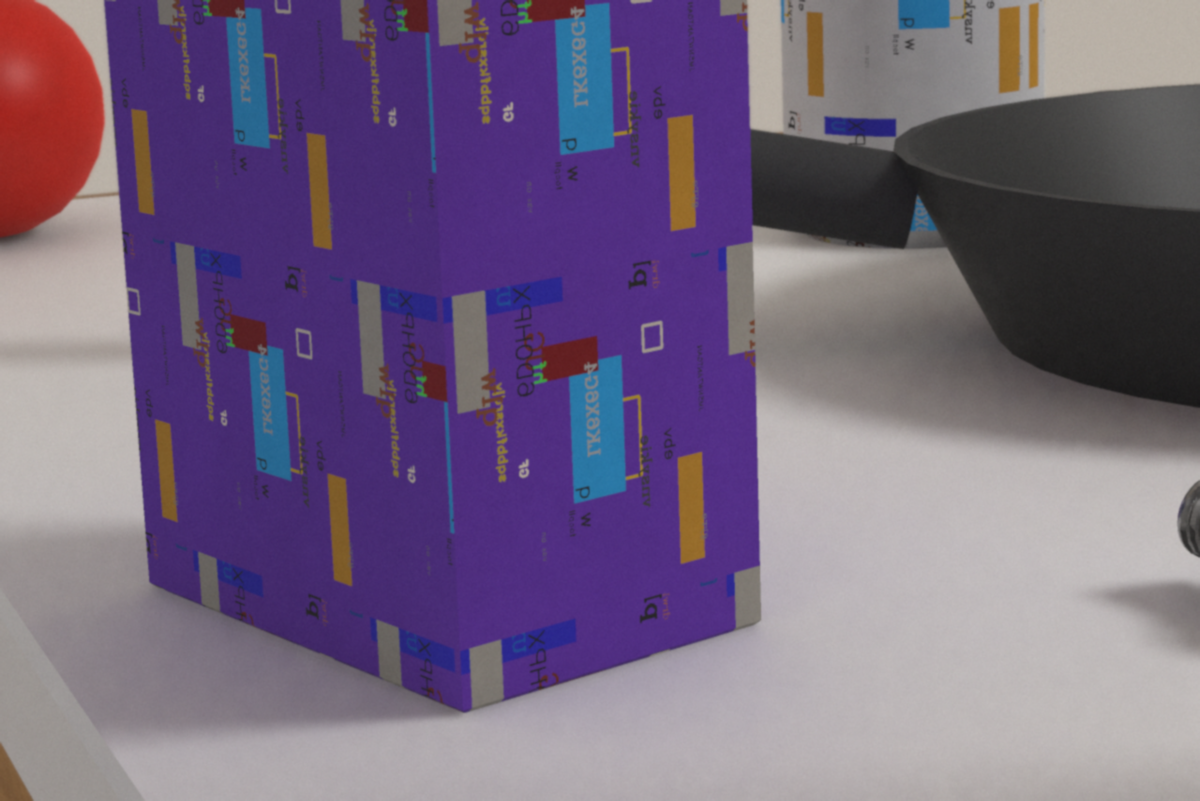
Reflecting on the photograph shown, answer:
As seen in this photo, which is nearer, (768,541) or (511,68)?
(511,68)

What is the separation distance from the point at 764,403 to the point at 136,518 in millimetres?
142

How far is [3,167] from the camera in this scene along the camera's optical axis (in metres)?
0.767

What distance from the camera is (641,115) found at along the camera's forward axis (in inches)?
14.73

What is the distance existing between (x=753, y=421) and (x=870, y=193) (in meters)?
0.202

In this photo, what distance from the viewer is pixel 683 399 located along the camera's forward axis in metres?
0.388

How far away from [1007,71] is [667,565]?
0.364m

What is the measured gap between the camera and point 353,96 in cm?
36.5

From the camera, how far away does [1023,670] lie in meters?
0.381

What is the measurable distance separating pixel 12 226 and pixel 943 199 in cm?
33.6

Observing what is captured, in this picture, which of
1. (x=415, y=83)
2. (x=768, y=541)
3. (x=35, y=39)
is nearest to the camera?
(x=415, y=83)

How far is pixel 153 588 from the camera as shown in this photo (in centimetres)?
43.6

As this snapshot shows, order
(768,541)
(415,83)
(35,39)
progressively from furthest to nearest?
(35,39)
(768,541)
(415,83)

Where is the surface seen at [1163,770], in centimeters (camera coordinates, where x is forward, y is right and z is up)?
(34.0, 7.4, -4.8)

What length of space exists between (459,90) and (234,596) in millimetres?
104

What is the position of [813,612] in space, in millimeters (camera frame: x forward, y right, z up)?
(411, 34, -34)

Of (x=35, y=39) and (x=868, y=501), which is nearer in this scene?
(x=868, y=501)

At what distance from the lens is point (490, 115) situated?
0.357 metres

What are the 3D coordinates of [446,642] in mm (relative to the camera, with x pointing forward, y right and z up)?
(370, -22, -35)

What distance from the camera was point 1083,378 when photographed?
55.7 centimetres

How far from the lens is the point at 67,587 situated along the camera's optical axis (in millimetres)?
439
